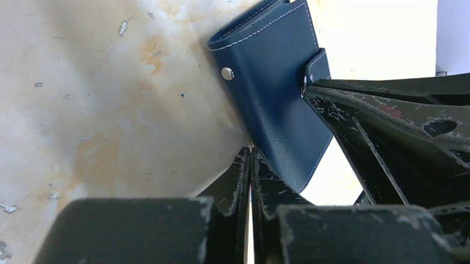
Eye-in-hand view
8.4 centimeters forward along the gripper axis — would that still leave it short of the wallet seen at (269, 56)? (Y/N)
N.
